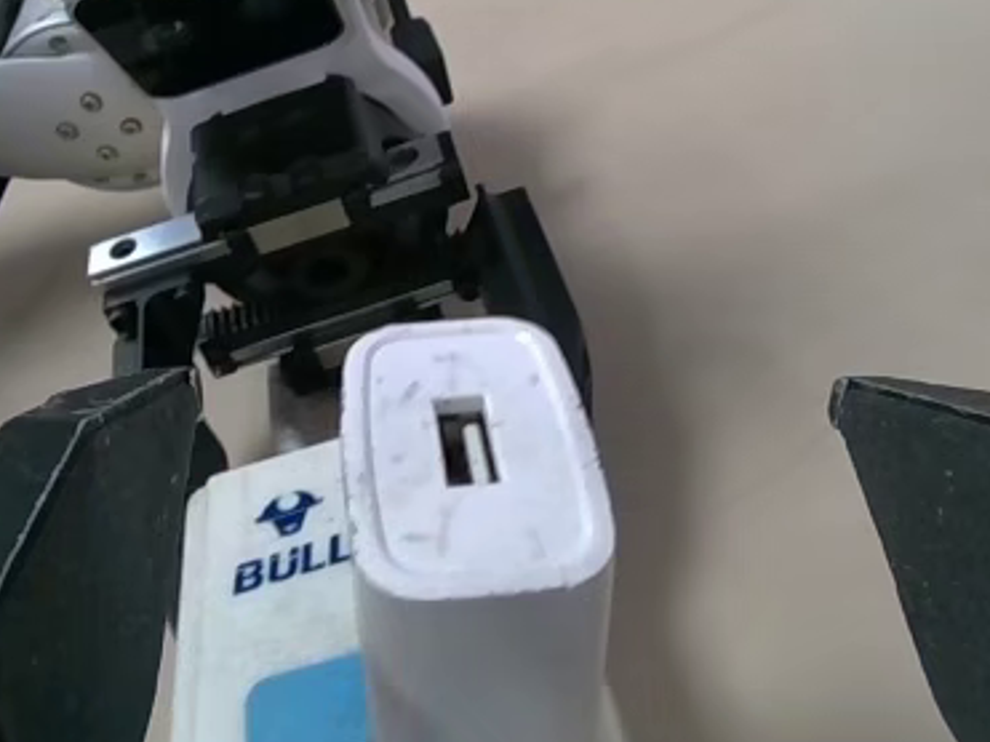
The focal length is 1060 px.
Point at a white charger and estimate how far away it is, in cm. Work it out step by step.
Pixel: (478, 500)
Edges: (359, 614), (609, 590)
Span in pixels = √((609 − 359)² + (614 − 590)²) = 251 px
Physical span ≈ 2.2 cm
Depth = focal length × physical span / span in pixels = 1060 × 2.2 / 251 = 9.3 cm
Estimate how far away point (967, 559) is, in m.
0.081
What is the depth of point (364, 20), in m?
0.209
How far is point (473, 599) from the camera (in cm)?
9.0
